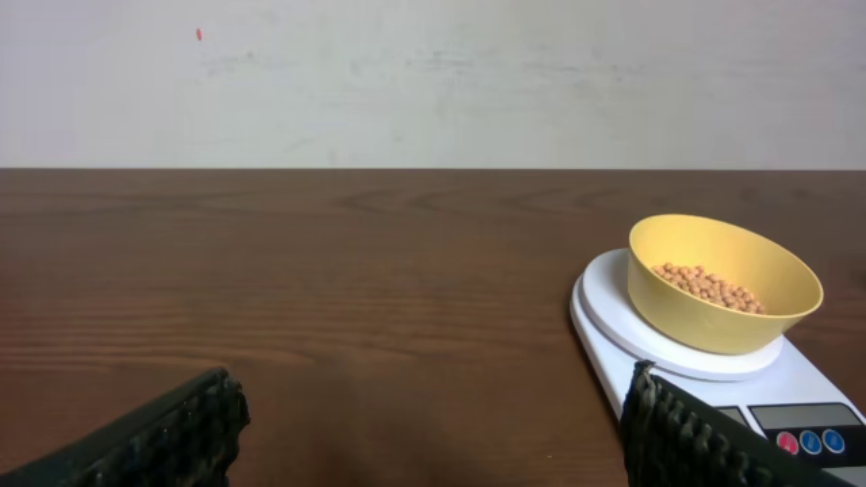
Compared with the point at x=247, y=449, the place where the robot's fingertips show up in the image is higher.
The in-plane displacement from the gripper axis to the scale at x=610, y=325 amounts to 12.3 centimetres right and 11.5 centimetres down.
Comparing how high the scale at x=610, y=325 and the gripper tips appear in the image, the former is higher.
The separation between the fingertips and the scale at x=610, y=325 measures 24.8 centimetres.
